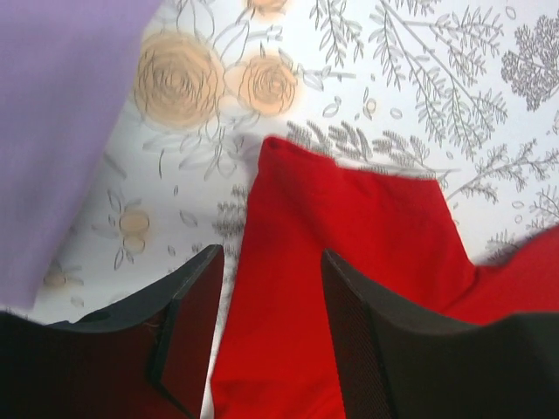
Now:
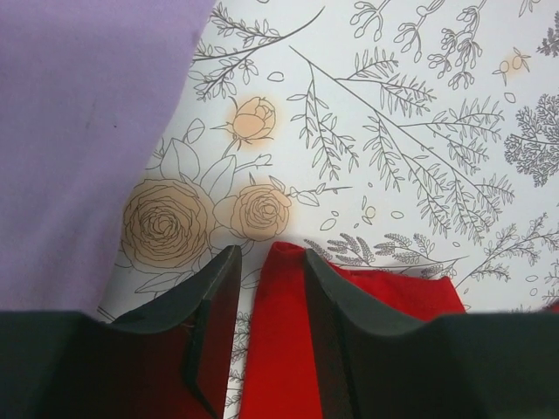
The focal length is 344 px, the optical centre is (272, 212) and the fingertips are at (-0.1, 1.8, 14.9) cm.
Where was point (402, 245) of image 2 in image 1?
[398, 146]
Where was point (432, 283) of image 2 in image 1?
[425, 186]
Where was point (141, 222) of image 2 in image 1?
[154, 74]
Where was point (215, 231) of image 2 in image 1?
[223, 98]
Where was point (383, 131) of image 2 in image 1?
[389, 25]
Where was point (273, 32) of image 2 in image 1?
out of view
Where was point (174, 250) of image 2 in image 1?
[183, 111]
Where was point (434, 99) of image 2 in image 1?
[439, 2]
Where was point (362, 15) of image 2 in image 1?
out of view
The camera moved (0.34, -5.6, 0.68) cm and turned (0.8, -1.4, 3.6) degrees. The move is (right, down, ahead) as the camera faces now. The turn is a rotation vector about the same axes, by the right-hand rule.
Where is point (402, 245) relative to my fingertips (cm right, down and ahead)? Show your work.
Same point in image 1: (398, 146)
Lens distortion: small
Corrected for the turn = (398, 146) rotated by (-0.8, 1.4, -3.6) degrees = (403, 142)
Disparity in y = 142 - 245 = -103 px
Pixels from centre = 142 - 212 = -70 px
Depth = (focal length * move down - pixels from centre * move ahead) / disparity = (344 * (-5.6) - (-70) * 0.68) / (-103) = (-1926.4 - (-47.6)) / (-103) = -1878.8 / (-103) = 18.2 cm
Right of the camera = (x - centre x) * depth / focal length = (402 - 272) * 18.2 / 344 = 6.9 cm
Down from the camera = (y - centre y) * depth / focal length = (245 - 212) * 18.2 / 344 = 1.7 cm
Offset = (right, down, depth) - fingertips = (6.9, 1.7, 18.2) - (-0.1, 1.8, 14.9) = (7.0, -0.1, 3.3) cm
Would the fingertips close on that exact spot? no
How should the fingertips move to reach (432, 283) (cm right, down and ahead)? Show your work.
Same point in image 1: (425, 186)
Lens distortion: small
Corrected for the turn = (425, 186) rotated by (-0.8, 1.4, -3.6) degrees = (433, 181)
Disparity in y = 181 - 283 = -102 px
Pixels from centre = 181 - 212 = -31 px
Depth = (focal length * move down - pixels from centre * move ahead) / disparity = (344 * (-5.6) - (-31) * 0.68) / (-102) = (-1926.4 - (-21.08)) / (-102) = -1905.32 / (-102) = 18.7 cm
Right of the camera = (x - centre x) * depth / focal length = (432 - 272) * 18.7 / 344 = 8.7 cm
Down from the camera = (y - centre y) * depth / focal length = (283 - 212) * 18.7 / 344 = 3.9 cm
Offset = (right, down, depth) - fingertips = (8.7, 3.9, 18.7) - (-0.1, 1.8, 14.9) = (8.8, 2.1, 3.8) cm
Would the fingertips close on that exact spot? no
